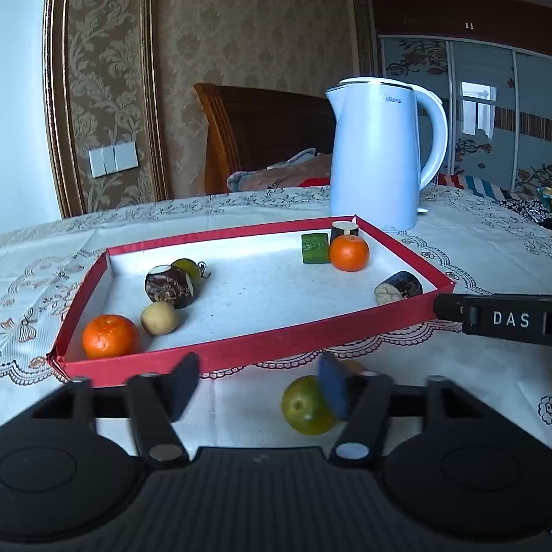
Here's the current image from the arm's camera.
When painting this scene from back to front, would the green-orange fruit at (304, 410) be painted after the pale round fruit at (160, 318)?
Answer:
Yes.
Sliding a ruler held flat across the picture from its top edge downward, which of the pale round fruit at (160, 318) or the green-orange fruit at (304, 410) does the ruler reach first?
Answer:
The pale round fruit.
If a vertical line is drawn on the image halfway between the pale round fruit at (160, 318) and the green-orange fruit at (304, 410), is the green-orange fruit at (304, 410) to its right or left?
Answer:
Right.
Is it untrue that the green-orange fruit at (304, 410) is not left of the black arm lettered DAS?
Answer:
Yes.
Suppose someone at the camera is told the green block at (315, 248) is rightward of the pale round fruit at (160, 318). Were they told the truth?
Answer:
Yes.
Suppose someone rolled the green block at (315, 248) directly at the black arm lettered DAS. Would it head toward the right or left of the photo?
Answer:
Right.
